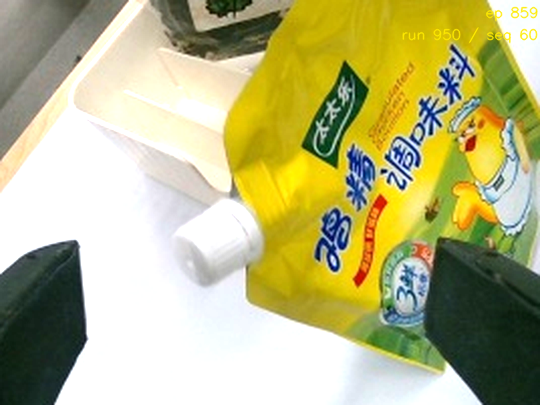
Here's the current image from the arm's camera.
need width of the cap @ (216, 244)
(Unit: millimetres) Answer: 26
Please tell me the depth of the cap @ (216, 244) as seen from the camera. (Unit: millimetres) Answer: 121
